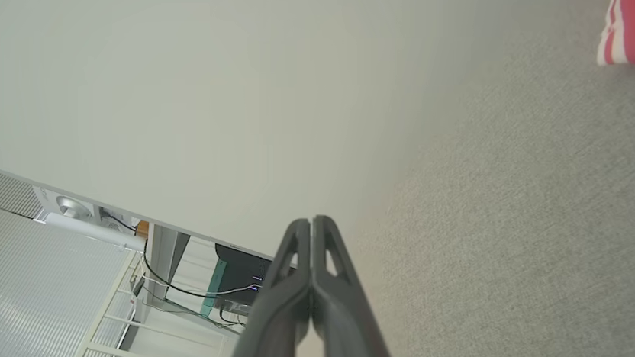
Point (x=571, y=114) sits 244 mm from the camera.
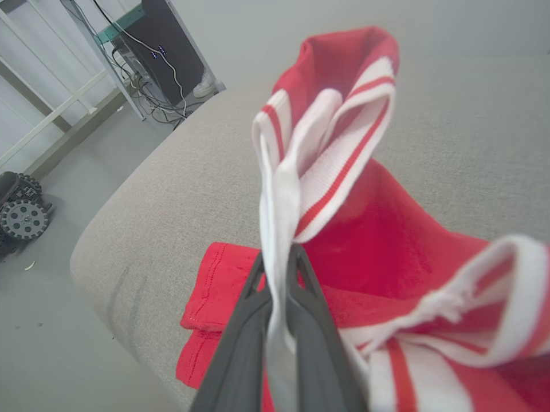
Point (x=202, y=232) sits 329 mm from the camera.
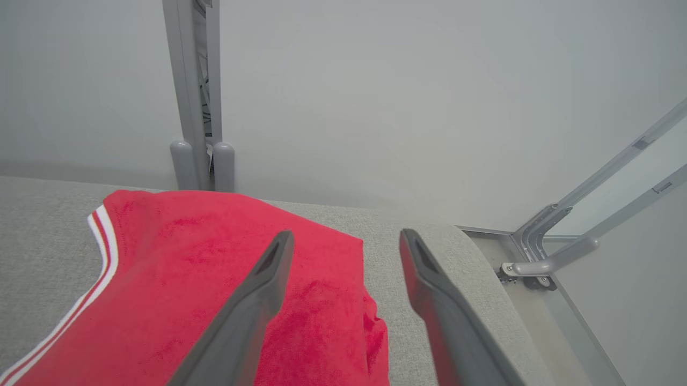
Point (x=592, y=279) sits 643 mm from the camera.
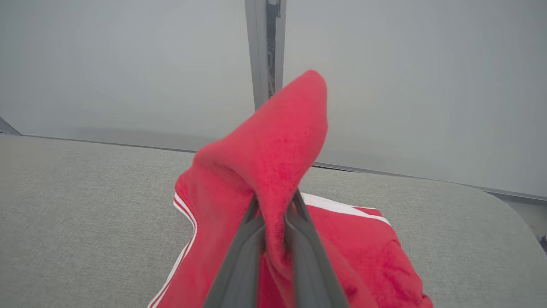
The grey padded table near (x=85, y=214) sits 257 mm from the camera.
